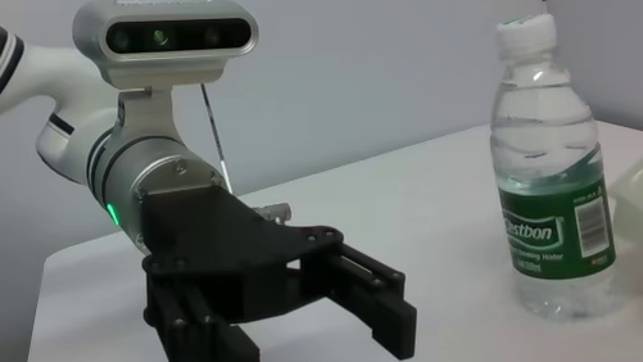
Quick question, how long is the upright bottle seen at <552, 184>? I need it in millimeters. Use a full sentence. The object referred to as the upright bottle seen at <552, 184> is roughly 179 millimeters long.
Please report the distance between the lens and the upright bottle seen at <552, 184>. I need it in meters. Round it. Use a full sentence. From the viewpoint of this photo, the upright bottle seen at <552, 184> is 0.44 meters away.
